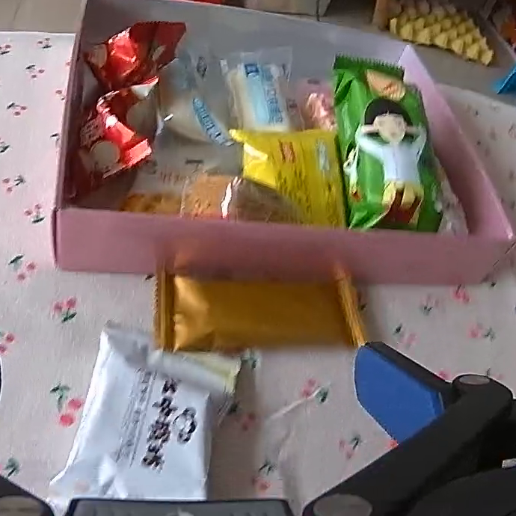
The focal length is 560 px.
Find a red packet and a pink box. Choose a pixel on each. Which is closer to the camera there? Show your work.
Red packet: at (137, 52), depth ≈ 29.9 cm
Pink box: at (108, 241), depth ≈ 24.5 cm
Compare the depths: 24.5 < 29.9
Closer: pink box
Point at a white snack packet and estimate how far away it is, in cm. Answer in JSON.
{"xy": [154, 407], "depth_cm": 21.2}
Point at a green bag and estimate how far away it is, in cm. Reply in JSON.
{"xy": [391, 184], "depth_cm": 26.2}
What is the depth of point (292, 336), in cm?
25.2
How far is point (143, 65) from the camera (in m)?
0.31
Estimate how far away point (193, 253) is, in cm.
25.5
